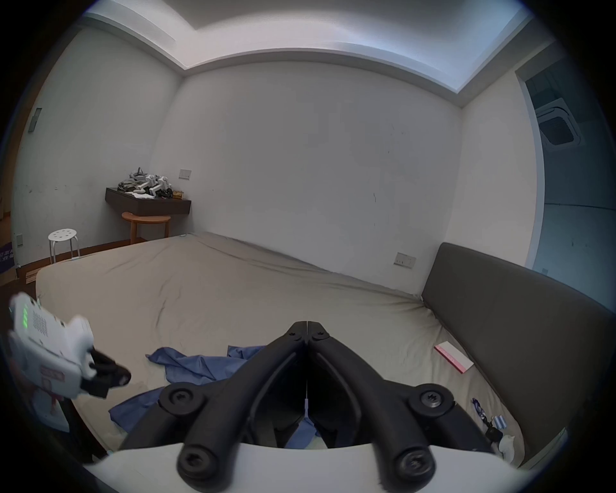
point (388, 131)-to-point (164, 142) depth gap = 0.3m
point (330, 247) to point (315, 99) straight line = 1.3m
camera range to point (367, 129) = 1.2m
